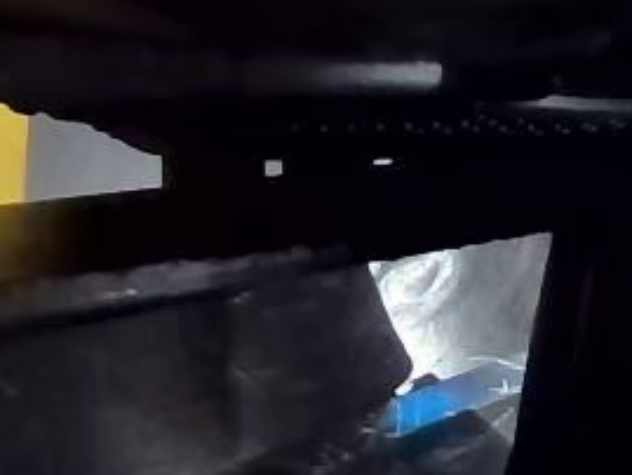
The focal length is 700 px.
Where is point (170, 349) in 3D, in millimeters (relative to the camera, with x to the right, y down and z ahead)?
(-17, 13, 84)

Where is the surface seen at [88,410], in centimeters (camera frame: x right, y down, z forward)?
(-2.6, 2.0, 8.3)

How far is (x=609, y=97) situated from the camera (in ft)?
0.211

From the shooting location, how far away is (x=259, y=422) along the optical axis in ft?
0.305

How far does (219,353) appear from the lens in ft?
0.287

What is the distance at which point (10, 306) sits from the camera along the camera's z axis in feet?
0.248

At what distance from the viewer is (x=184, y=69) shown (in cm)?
6.1

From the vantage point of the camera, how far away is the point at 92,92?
6.4 cm

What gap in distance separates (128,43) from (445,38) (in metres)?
0.026

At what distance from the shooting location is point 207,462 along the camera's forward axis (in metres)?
0.092

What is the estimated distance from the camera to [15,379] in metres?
0.079

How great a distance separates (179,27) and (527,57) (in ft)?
0.090

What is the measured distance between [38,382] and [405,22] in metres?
0.056

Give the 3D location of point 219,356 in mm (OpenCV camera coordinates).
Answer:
(-12, 15, 87)

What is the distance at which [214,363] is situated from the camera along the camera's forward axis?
0.087 metres
